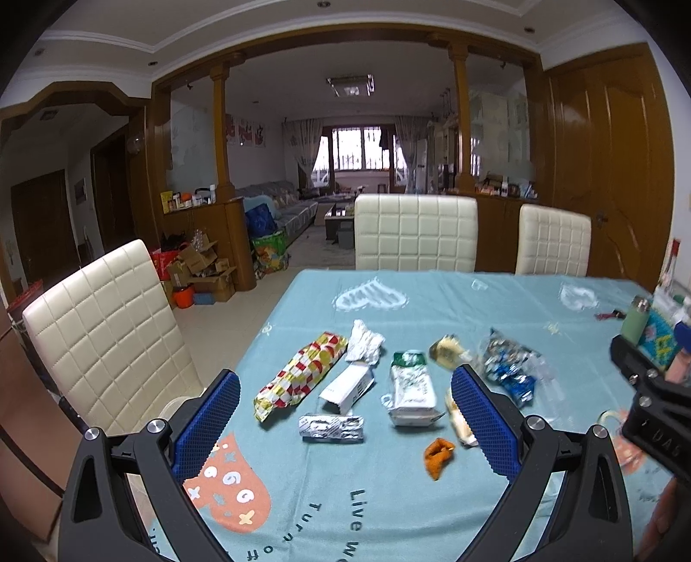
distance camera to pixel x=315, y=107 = 4.206 meters.
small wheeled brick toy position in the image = Not visible.
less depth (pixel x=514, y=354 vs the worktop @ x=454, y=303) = Pixel x=514, y=354.
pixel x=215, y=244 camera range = 2.198 meters.
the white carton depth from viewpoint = 0.328 meters.
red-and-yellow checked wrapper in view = Yes.
